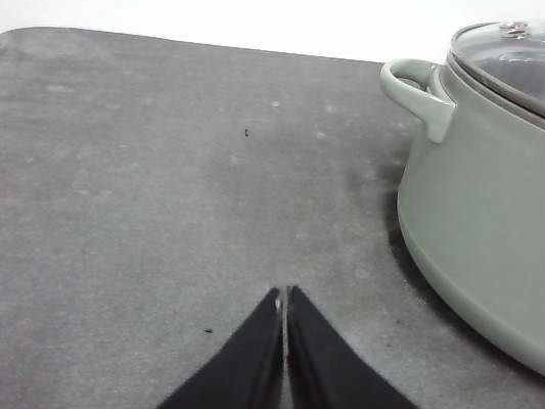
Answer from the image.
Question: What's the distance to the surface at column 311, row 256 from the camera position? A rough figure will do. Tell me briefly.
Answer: Depth: 13 in.

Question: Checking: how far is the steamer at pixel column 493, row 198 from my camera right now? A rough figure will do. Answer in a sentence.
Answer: It's 9 in away.

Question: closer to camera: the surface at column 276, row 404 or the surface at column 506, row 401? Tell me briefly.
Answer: Should be the surface at column 276, row 404.

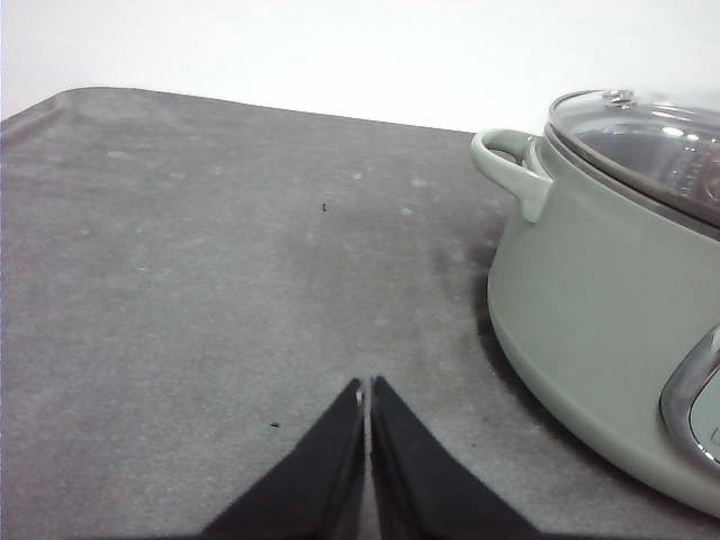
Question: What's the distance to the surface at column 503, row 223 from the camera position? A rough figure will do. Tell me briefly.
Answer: Depth: 19 in.

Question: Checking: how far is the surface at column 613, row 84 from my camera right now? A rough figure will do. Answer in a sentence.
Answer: It's 27 in away.

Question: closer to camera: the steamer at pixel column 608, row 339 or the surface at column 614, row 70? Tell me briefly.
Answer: Should be the steamer at pixel column 608, row 339.

